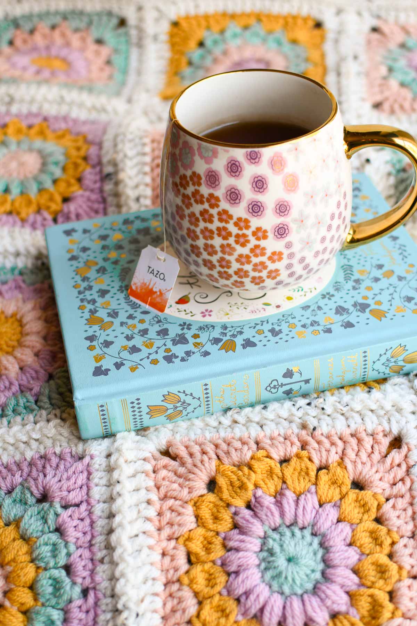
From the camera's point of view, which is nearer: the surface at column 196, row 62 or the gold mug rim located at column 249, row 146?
The gold mug rim located at column 249, row 146
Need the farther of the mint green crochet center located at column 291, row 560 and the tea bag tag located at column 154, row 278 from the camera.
The tea bag tag
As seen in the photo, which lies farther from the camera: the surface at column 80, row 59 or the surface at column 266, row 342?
The surface at column 80, row 59
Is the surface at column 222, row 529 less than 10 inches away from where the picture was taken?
No
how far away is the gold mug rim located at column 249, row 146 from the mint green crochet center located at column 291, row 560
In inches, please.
~7.6 inches
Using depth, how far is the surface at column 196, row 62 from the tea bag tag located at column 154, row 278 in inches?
~11.7 inches
